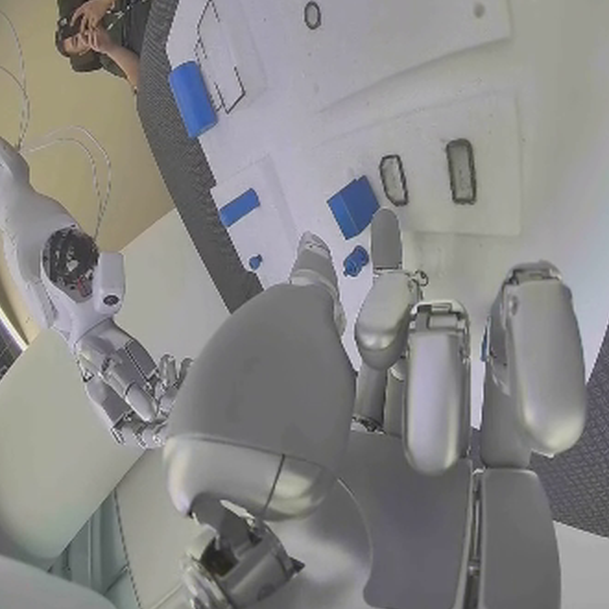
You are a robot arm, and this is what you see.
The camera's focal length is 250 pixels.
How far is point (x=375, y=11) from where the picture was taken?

about 2.9 in

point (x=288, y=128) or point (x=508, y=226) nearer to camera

point (x=508, y=226)

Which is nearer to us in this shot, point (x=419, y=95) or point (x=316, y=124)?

point (x=419, y=95)

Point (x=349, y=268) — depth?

about 6.8 in

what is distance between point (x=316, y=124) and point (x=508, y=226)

about 4.6 in

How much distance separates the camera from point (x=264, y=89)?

about 6.1 in

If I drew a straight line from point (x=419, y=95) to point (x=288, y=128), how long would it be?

about 3.9 in

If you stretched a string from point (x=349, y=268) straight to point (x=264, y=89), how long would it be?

about 4.8 in

